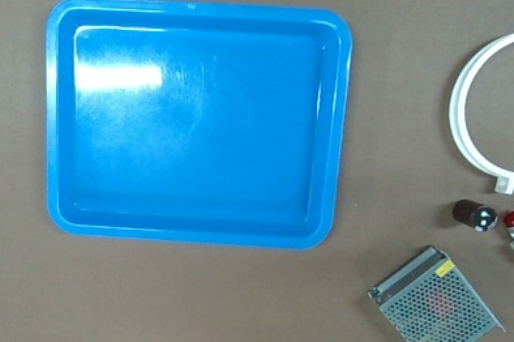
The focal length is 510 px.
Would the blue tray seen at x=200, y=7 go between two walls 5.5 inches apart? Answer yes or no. no
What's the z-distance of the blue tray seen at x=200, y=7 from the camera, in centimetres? 53.5 centimetres
